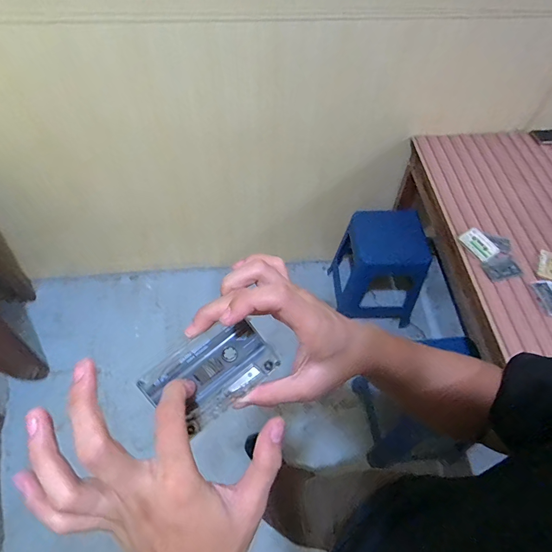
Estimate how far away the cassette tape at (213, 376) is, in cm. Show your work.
Edges: (153, 406), (253, 326)
Real span ≈ 10.5 cm
Span in the image = sqrt((253 - 153)^2 + (406 - 326)^2) = 128 px
Focal length ≈ 370 px
Depth = focal length * real span / span in the image = 370 * 10.5 / 128 = 30.4 cm
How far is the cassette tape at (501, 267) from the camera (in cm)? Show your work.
Edges: (487, 277), (515, 261)
Real span ≈ 8.9 cm
Span in the image = sqrt((515 - 487)^2 + (277 - 261)^2) = 32 px
Depth = focal length * real span / span in the image = 370 * 8.9 / 32 = 102.9 cm
